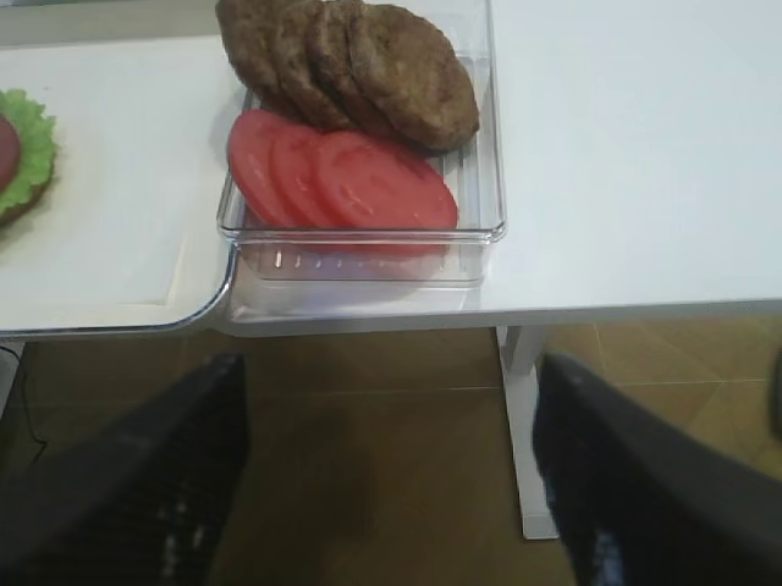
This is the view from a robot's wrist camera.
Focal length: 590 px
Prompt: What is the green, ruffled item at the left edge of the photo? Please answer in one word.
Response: Lettuce

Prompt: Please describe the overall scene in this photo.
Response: A clear plastic container holding brown patties and red tomato slices rests on a white table, and the right side of the tabletop is empty. To the left, a round red item on green lettuce is partly visible on a white surface. Below the table is a brown tiled floor, and dark, blurry gripper fingers appear in the foreground.

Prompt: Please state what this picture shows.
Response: The picture shows a clear container of brown patties and red tomato slices on a white table, with part of a lettuce-topped item on a white surface to the left.

Prompt: From the fingertips, how would one move along the gripper's axes to arrive at the lettuce at x=36, y=147?
Response: left by 202 mm, up by 10 mm and forward by 241 mm

